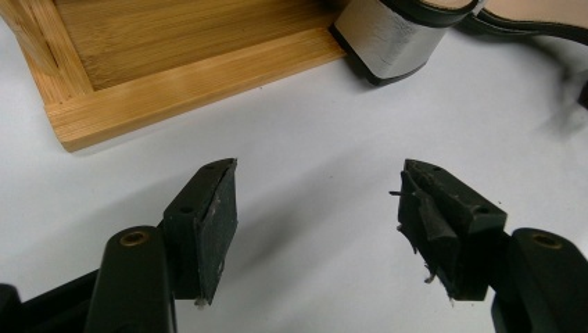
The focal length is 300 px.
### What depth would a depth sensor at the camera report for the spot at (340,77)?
roughly 19.0 centimetres

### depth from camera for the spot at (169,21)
roughly 16.7 centimetres

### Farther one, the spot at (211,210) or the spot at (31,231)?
the spot at (31,231)

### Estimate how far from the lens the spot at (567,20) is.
roughly 20.8 centimetres

